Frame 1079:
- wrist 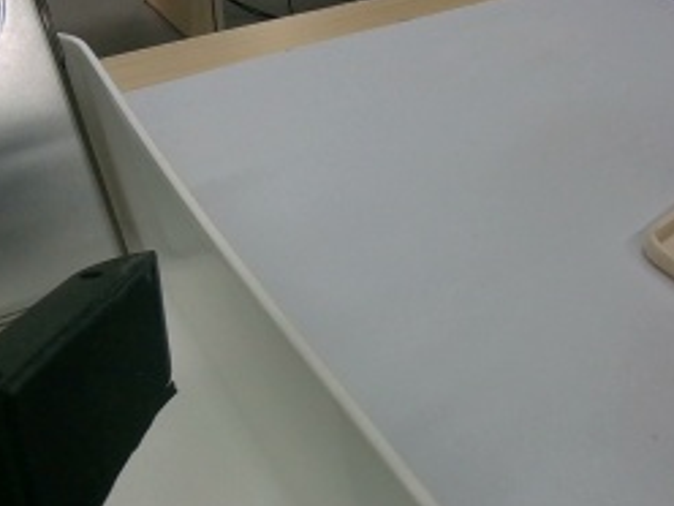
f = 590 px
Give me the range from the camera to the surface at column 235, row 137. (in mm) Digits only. 364
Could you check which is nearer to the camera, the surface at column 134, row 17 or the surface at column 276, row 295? surface at column 276, row 295
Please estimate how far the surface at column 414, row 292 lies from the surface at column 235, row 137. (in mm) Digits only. 158
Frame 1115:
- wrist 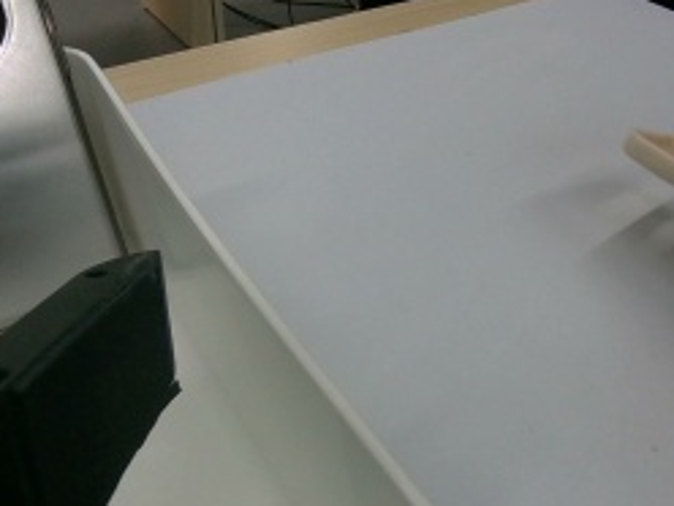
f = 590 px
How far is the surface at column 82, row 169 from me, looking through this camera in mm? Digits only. 257
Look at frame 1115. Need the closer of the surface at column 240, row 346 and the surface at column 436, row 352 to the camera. surface at column 240, row 346
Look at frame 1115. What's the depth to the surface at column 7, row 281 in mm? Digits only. 253
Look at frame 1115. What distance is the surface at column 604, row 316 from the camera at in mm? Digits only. 277
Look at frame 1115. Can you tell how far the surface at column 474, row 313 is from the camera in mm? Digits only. 276
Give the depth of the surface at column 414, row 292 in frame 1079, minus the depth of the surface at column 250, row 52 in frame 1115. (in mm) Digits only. -231
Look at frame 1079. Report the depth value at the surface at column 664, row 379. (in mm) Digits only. 244
